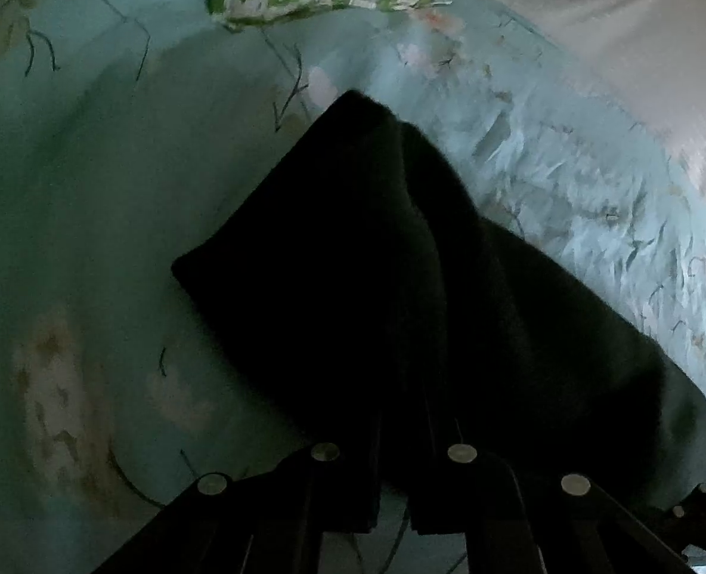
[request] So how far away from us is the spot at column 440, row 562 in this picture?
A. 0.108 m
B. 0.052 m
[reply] A. 0.108 m
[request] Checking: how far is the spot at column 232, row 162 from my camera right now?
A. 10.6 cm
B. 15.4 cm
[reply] B. 15.4 cm
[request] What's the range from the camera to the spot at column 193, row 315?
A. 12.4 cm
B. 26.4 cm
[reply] A. 12.4 cm
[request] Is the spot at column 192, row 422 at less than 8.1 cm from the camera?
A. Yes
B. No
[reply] B. No
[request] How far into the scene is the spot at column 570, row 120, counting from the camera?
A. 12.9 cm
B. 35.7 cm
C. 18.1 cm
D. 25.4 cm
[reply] B. 35.7 cm
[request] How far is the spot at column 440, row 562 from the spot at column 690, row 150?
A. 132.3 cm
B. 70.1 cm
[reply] B. 70.1 cm
